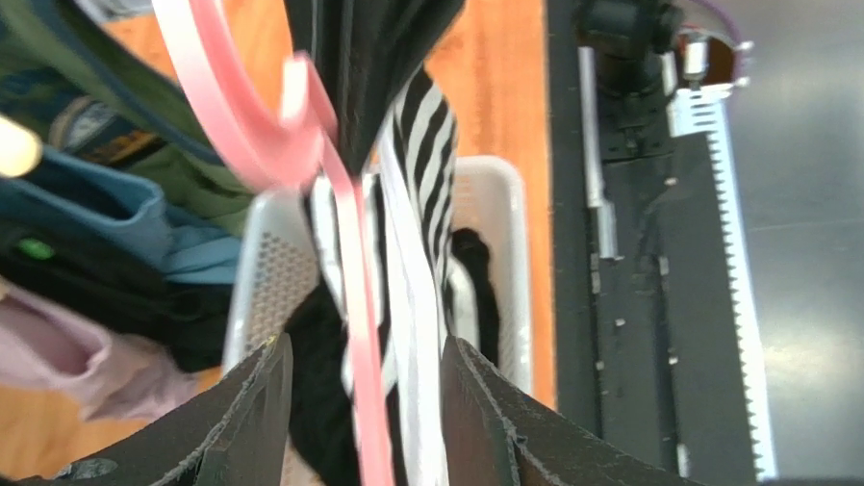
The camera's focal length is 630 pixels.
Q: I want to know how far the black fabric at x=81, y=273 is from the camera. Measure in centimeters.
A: About 44.5 cm
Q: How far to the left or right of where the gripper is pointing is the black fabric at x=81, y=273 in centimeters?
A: 20.8 cm to the left
